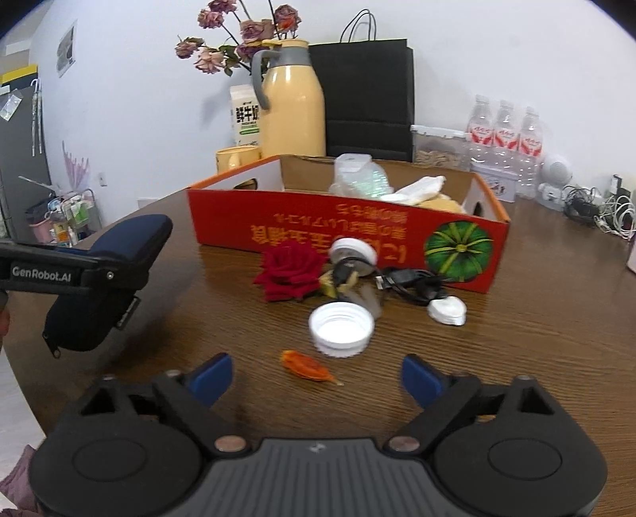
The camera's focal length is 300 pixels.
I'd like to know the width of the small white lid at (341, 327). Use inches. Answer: around 1.6in
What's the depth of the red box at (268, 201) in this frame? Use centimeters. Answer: around 27.2cm
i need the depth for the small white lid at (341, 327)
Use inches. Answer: around 7.6in
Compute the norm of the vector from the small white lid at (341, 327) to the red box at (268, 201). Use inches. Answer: around 5.8in
